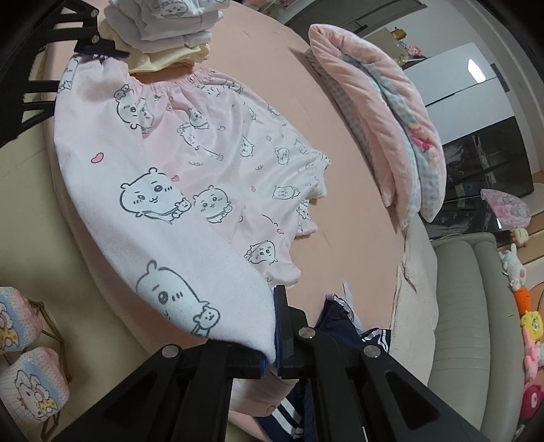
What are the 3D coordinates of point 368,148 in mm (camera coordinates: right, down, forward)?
(381, -340, 719)

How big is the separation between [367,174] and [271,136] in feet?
1.590

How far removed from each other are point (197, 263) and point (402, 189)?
2.593ft

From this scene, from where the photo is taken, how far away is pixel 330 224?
1.232 ft

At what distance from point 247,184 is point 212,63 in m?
0.278

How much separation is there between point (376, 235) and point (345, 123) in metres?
0.484

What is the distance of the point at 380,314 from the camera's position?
44.6cm

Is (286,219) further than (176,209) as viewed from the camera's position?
Yes

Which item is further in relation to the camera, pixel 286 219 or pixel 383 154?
pixel 383 154

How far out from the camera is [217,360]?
0.061 metres

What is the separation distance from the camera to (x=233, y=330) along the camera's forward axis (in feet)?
0.243

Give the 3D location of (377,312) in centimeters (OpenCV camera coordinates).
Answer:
(25.4, 18.6, 43.4)

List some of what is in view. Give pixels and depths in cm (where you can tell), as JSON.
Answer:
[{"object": "navy striped garment", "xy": [340, 323], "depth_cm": 27.4}, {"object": "grey sofa", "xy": [476, 306]}]

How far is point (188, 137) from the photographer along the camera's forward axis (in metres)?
0.215

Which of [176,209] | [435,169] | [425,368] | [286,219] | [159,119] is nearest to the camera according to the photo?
[176,209]

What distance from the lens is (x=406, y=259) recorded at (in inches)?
28.66

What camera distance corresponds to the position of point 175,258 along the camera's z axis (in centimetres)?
8.2

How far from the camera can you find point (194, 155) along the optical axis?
216 mm
